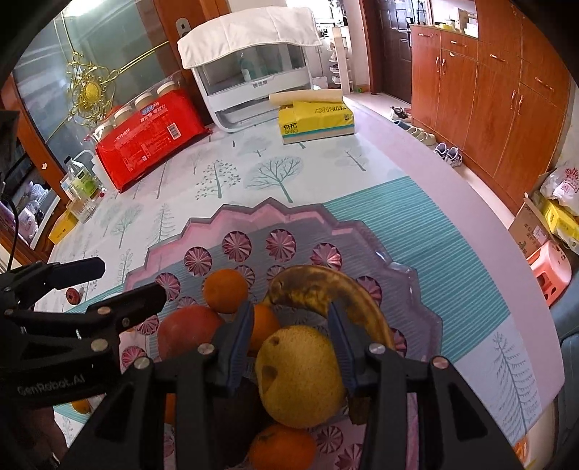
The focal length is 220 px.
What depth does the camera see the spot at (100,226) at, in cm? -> 39.3 cm
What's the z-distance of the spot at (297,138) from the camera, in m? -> 0.360 m
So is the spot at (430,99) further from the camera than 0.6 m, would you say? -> yes
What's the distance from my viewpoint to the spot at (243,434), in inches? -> 4.1 in
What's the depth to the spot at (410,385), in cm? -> 6.2 cm
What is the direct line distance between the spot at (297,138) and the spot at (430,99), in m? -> 1.798 m
